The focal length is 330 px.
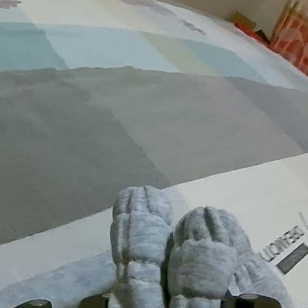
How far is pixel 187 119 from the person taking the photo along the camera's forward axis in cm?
45.3

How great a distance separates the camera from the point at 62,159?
0.292 m

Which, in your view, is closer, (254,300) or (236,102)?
(254,300)

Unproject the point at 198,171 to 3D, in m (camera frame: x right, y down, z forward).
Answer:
(0.048, 0.019, 0.363)

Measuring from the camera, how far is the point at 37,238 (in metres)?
0.217

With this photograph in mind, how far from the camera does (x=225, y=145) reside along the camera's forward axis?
1.445ft

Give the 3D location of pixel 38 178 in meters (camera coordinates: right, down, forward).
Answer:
(-0.093, 0.018, 0.260)

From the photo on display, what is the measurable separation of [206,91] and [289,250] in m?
0.335

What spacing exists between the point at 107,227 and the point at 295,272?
196 millimetres

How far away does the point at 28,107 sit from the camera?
33.1 centimetres

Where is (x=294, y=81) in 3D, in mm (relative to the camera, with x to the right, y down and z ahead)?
(489, -269, 1100)

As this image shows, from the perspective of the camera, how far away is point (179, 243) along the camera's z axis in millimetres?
100

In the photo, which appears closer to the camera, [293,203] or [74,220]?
[74,220]

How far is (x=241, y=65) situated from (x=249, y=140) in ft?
1.454

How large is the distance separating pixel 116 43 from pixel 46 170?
0.379m

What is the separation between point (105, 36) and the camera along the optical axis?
23.42 inches

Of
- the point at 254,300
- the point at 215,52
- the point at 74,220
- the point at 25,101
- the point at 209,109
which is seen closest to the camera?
the point at 254,300

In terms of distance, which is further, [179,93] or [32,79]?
[179,93]

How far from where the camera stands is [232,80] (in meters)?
0.703

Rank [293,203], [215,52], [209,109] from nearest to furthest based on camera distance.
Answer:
[293,203]
[209,109]
[215,52]

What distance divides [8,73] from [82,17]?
32.7cm

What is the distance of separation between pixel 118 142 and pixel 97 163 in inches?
1.85

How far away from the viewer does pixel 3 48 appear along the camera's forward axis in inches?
16.38
